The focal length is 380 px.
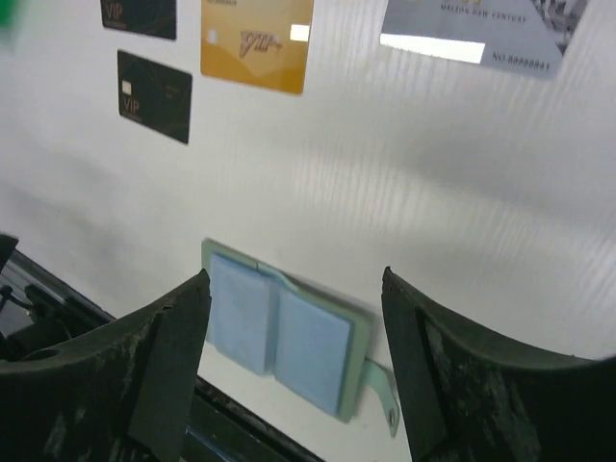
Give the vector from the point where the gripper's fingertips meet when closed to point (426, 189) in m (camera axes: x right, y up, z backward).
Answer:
(0.071, 0.044, -0.061)

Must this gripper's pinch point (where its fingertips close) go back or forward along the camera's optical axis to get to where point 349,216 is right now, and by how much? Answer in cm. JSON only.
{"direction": "forward", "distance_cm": 9.2}

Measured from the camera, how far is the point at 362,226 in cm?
23.9

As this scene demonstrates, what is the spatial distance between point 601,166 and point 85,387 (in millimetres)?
205

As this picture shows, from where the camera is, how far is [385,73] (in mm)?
202

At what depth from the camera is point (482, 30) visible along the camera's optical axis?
0.173m

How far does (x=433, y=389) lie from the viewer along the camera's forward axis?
0.088 m

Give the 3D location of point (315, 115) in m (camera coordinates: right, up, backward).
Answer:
(0.003, 0.072, -0.231)

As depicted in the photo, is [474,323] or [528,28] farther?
[528,28]

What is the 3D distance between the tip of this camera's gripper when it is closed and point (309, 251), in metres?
0.118

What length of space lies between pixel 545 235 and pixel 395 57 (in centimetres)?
11.9

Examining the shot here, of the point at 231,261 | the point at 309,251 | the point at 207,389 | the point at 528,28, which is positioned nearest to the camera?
the point at 528,28

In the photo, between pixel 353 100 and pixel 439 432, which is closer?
pixel 439 432

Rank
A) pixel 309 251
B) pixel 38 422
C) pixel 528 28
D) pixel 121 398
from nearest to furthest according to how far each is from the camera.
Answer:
pixel 38 422 < pixel 121 398 < pixel 528 28 < pixel 309 251

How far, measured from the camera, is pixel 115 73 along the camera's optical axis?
12.32 inches

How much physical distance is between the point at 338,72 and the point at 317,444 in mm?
301

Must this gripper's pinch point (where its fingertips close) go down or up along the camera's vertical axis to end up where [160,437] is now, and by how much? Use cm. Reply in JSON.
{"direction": "down", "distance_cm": 3.4}

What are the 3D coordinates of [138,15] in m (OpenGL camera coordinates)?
(-0.129, 0.163, -0.280)

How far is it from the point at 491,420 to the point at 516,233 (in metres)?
0.157

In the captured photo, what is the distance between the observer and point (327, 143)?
0.233 m

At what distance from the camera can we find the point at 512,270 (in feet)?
0.656

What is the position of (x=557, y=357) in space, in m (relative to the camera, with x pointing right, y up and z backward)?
(0.045, -0.023, -0.068)

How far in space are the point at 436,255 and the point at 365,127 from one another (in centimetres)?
8.5

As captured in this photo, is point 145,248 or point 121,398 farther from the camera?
point 145,248

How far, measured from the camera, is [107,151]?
353 millimetres

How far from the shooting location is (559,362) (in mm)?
61

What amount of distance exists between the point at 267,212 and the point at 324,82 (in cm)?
9.9
